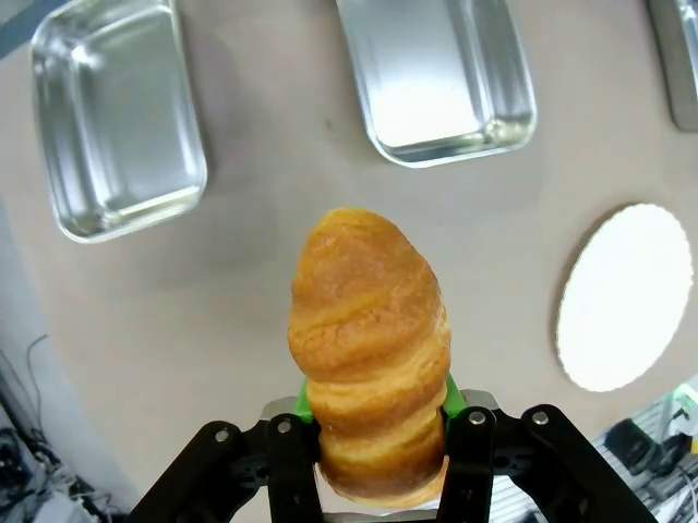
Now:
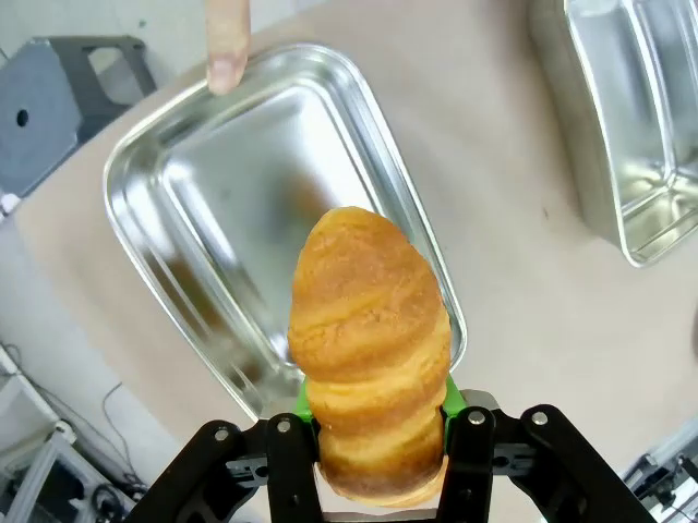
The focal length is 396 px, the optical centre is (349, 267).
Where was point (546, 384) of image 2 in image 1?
hidden
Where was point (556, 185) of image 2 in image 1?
[341, 102]
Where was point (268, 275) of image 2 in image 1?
[108, 129]
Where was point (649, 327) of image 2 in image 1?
[472, 290]
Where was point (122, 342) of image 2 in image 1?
[13, 169]
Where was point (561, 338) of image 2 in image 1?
hidden
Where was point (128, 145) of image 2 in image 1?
[52, 17]
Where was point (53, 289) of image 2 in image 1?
out of view
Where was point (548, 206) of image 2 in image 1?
[331, 118]
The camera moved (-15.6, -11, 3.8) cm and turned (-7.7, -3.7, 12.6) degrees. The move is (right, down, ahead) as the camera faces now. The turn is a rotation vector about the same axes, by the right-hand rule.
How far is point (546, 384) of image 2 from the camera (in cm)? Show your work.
Match in image 1: hidden, so can't triangulate
Estimated depth ~ 30.1 cm
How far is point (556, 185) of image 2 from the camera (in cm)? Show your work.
Match in image 1: (341, 102)
Lens distortion: too large to triangulate
Estimated depth ~ 23.4 cm
